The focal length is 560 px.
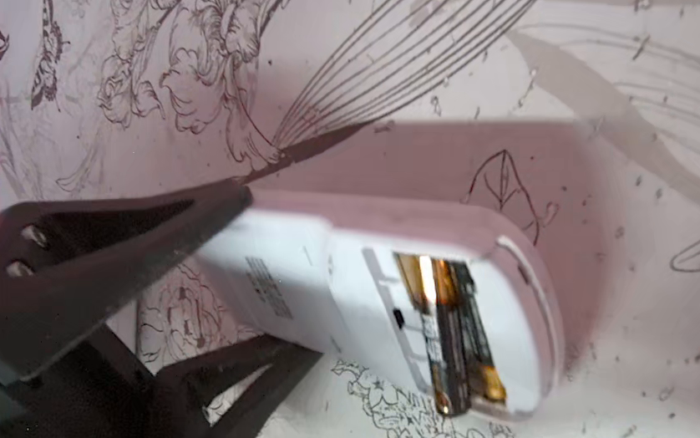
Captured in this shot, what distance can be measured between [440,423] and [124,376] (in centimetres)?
12.0

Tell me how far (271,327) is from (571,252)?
113 millimetres

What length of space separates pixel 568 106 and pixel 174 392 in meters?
0.171

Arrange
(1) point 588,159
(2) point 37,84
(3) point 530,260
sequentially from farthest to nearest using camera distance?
1. (2) point 37,84
2. (1) point 588,159
3. (3) point 530,260

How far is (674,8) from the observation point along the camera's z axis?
5.14 inches

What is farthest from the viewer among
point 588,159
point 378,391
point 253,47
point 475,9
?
point 253,47

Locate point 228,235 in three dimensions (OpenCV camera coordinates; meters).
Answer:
(-0.038, 0.006, 0.192)

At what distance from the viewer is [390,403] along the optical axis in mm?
191

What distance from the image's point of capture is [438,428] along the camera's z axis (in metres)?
0.174

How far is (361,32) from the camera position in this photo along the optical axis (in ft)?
0.695

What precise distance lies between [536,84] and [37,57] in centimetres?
44.0

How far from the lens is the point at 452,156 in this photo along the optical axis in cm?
17.7

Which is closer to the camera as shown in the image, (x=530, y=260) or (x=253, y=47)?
(x=530, y=260)

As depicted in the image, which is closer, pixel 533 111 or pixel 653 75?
pixel 653 75

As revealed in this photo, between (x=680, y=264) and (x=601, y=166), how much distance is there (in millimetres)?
31

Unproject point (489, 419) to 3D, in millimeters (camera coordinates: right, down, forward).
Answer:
(42, 56, 159)

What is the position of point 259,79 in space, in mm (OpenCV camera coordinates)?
(-36, -53, 259)

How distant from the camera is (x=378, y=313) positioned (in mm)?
153

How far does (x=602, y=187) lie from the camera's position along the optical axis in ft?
0.459

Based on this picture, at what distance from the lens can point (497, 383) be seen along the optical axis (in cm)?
13.8

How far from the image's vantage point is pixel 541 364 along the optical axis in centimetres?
12.6

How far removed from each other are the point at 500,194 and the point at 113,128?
0.284 meters

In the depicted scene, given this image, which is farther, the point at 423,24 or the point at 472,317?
the point at 423,24
